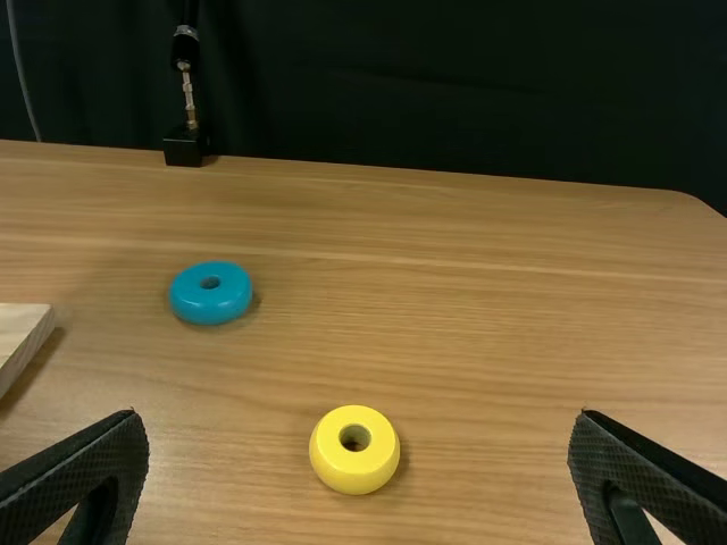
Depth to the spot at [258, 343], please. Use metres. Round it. 0.32 m
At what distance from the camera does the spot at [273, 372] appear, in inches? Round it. 12 in
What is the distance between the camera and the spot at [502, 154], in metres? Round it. 0.69 m
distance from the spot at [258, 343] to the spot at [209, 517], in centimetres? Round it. 12 cm
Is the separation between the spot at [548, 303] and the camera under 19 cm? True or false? false
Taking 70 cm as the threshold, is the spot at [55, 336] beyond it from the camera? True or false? false
